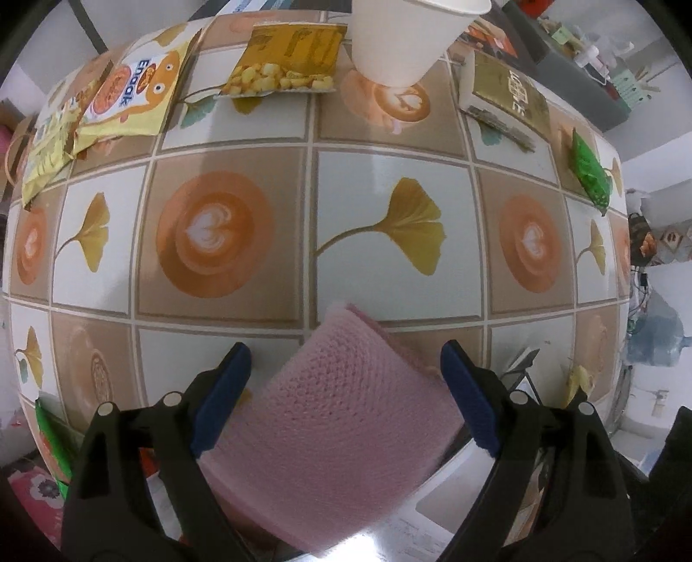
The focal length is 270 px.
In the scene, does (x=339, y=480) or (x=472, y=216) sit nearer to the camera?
(x=339, y=480)

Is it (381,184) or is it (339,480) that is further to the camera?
(381,184)

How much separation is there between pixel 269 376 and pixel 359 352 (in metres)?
0.045

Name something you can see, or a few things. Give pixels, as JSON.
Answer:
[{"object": "white box", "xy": [437, 514]}]

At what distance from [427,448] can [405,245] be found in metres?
0.107

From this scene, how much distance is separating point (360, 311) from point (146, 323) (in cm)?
11.5

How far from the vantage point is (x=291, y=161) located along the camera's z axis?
12.9 centimetres

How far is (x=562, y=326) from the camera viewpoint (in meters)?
0.147

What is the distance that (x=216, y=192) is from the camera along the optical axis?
12.2 centimetres

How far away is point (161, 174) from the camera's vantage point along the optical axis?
0.117 meters

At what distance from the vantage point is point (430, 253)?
0.135 metres

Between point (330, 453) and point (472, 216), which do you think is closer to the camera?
point (330, 453)

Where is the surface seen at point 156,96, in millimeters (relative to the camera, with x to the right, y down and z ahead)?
(-120, -113, 104)

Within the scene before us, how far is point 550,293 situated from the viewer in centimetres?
14.7

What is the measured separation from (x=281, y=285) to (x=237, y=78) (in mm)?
121

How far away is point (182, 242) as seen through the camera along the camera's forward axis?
0.117 meters

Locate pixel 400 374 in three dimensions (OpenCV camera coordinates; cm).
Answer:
(2.5, 4.6, 11.8)

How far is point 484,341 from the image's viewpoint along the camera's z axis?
136 millimetres
